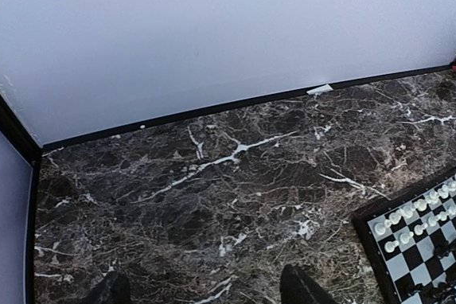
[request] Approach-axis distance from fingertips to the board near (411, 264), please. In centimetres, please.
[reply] 11.6 centimetres.
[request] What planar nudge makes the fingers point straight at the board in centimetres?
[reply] Right: 29.3 centimetres, then down: 18.3 centimetres.
